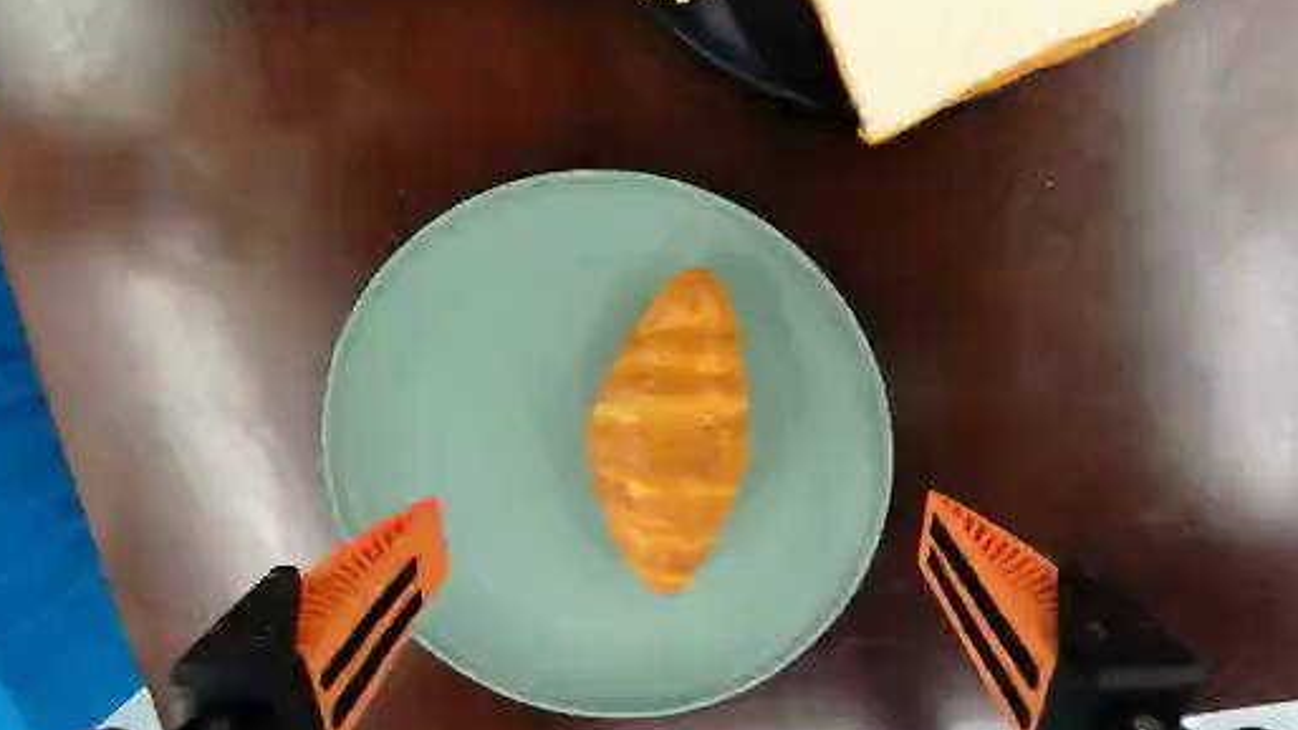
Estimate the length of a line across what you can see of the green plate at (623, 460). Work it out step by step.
True size ≈ 25.9 cm
Edge pixels: (442, 213), (778, 671)
Size in pixels = √((778 - 442)² + (671 - 213)²) = 568 px
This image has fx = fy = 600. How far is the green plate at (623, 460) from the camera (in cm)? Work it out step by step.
Distance = focal length × true size / size in pixels = 600 × 25.9 / 568 = 27.4 cm
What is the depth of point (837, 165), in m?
0.255
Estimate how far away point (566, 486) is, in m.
0.284
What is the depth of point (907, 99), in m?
0.214
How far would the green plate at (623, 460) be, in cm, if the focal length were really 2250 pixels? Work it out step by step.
Distance = focal length × true size / size in pixels = 2250 × 25.9 / 568 = 102.6 cm
